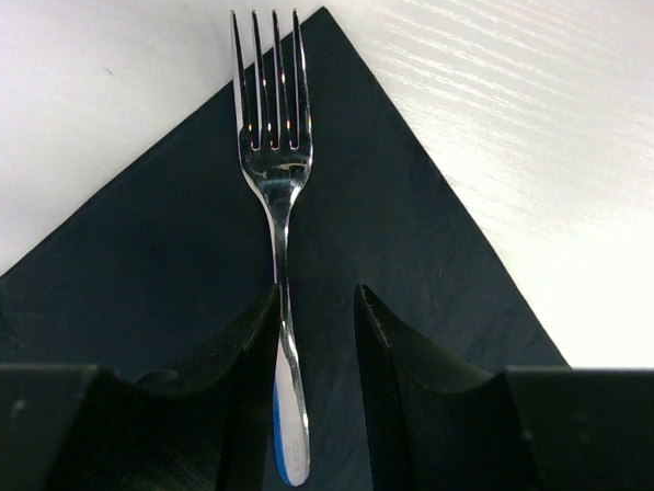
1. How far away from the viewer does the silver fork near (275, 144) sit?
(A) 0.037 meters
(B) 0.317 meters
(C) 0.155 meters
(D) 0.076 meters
C
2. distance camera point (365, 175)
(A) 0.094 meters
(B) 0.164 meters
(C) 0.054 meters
B
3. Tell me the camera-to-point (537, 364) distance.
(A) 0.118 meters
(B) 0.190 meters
B
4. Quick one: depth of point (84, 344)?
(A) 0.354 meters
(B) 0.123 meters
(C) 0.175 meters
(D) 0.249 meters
C
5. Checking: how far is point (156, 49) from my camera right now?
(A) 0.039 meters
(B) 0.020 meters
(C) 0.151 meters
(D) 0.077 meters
C
